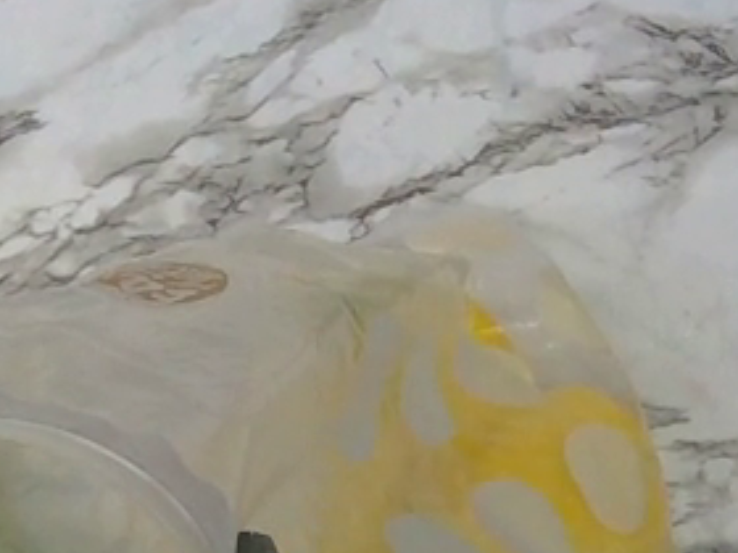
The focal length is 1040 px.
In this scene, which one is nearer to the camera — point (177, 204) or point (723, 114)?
point (723, 114)

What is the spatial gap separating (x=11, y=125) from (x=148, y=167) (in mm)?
80

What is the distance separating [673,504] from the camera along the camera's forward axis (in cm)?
34.9

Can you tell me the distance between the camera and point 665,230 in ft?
1.260

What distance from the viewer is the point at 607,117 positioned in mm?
405

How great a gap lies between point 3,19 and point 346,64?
18.2 cm

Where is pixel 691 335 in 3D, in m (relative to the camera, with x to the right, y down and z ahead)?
(0.111, 0.021, 0.368)

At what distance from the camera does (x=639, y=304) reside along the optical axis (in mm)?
377

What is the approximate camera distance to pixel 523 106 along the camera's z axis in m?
0.416

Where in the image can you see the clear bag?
(296,420)

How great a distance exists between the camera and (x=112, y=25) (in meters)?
0.487

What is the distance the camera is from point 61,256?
45.1 centimetres

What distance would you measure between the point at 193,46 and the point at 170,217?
3.18 inches

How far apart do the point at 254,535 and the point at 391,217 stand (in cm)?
28.1

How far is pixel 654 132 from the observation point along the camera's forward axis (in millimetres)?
398

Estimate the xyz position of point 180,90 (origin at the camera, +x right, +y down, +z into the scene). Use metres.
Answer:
(-0.083, -0.080, 0.464)

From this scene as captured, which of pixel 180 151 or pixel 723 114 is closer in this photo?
pixel 723 114

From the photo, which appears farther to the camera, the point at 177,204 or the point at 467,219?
the point at 177,204
